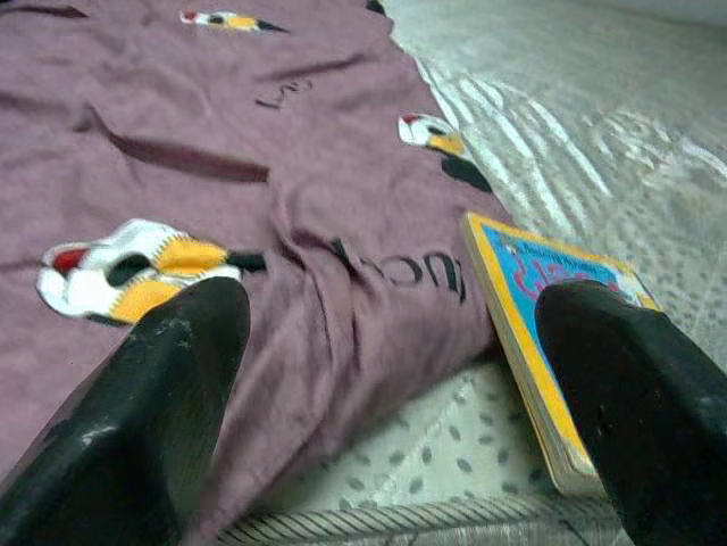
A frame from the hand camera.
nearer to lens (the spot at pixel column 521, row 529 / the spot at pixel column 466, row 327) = spot at pixel column 521, row 529
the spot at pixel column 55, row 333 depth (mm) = 198
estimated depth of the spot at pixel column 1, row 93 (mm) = 343
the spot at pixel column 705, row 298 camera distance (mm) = 366
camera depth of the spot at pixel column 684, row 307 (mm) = 352
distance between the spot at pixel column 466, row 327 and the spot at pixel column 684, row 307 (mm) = 218
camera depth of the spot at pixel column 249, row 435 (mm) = 155
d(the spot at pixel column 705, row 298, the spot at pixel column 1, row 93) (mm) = 563
